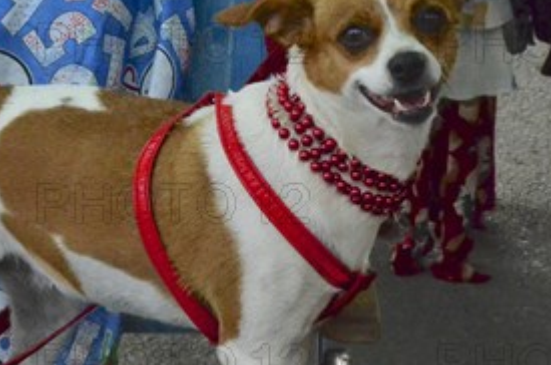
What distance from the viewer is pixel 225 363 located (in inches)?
51.3

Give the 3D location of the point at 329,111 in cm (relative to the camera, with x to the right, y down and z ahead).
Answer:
(5, -6, 126)

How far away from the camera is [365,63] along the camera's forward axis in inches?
48.1

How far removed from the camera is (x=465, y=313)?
9.42 ft

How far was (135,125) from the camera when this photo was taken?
1370 millimetres

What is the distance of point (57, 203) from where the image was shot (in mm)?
1361

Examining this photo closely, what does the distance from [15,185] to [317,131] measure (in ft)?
0.99

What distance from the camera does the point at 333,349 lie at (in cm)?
143

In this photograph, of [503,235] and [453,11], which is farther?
[503,235]

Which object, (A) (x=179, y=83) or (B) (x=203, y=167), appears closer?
(B) (x=203, y=167)

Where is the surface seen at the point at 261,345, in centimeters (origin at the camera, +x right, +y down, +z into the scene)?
(-1, 14, 129)

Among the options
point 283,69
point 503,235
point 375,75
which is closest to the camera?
point 375,75

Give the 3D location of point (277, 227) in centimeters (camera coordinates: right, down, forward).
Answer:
(0, 4, 127)

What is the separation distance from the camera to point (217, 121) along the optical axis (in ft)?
4.36

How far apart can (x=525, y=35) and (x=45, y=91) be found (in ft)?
4.84

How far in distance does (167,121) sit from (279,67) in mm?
172

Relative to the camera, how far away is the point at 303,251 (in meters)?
1.27

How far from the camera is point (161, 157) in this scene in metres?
1.32

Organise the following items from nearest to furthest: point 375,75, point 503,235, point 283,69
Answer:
point 375,75 → point 283,69 → point 503,235

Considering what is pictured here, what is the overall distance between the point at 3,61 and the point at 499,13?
1139 mm

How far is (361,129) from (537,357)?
1.56 meters

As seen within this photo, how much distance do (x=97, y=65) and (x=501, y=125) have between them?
237 cm

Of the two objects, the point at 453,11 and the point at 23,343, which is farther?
the point at 23,343
